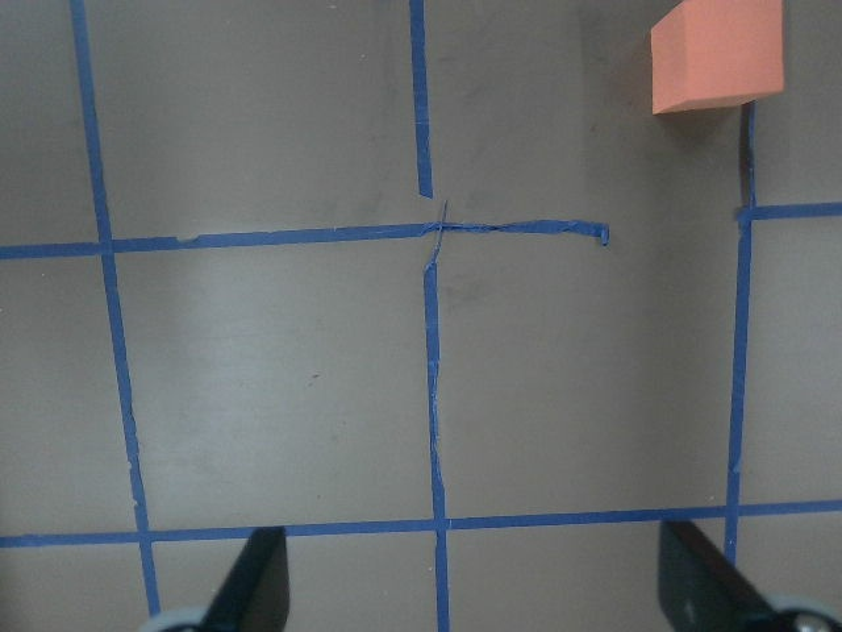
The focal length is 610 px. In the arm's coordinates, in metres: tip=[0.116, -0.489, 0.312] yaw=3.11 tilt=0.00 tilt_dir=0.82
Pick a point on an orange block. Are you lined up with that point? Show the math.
Orange block: at (717, 49)
Spot straight below the gripper: (443, 349)
Offset right in the picture ≈ 0.173 m
Offset up in the picture ≈ 0.197 m
Picture right, in the arm's axes = (cos(yaw), sin(yaw)) = (cos(3.11), sin(3.11)) = (-1.000, 0.032)
Picture up, in the arm's axes = (-sin(yaw), cos(yaw)) = (-0.032, -1.000)
Move = offset right * picture right + offset up * picture up = 0.173 * (-1.000, 0.032) + 0.197 * (-0.032, -1.000) = (-0.179, -0.191) m
Target = tip + move = (0.116, -0.489) + (-0.179, -0.191) = (-0.063, -0.680) m
Distance to move = sqrt((-0.179)^2 + (-0.191)^2) = 0.262 m
Lined up (within 0.02 m)? 0.262 >= 0.02, so no
